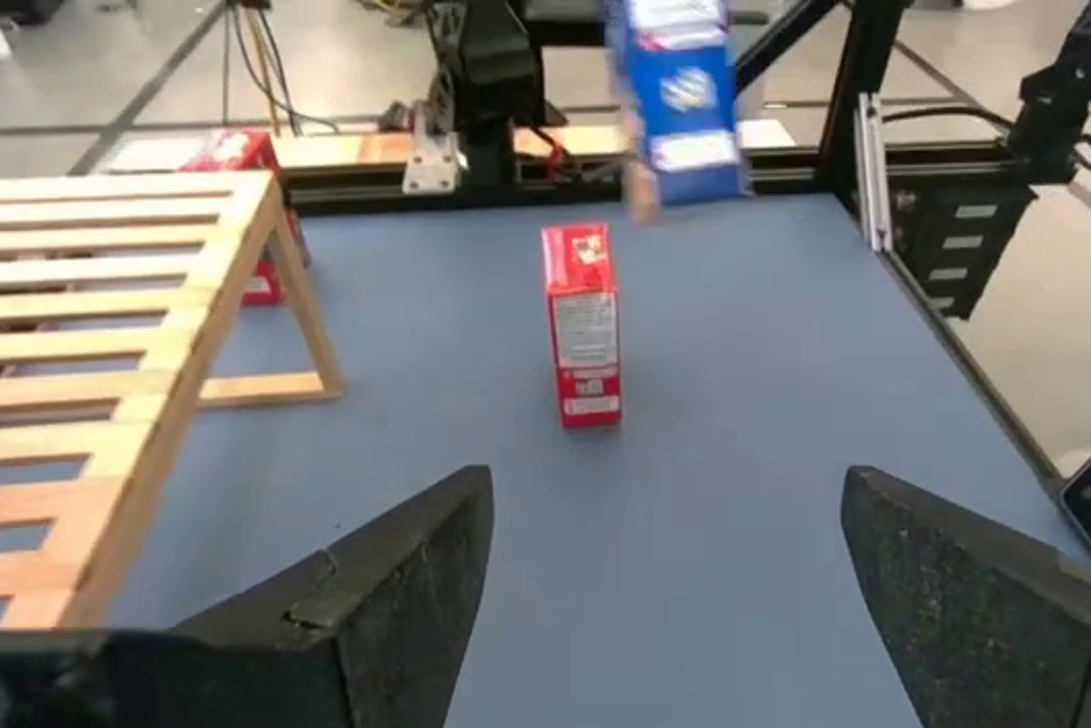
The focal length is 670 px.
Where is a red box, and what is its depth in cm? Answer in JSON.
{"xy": [578, 265], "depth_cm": 39.2}
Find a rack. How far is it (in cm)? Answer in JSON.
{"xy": [102, 254], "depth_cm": 32.8}
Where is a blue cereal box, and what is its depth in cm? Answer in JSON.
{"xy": [667, 31], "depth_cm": 22.8}
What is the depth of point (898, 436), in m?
0.466
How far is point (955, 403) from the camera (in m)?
0.490
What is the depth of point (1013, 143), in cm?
72.7
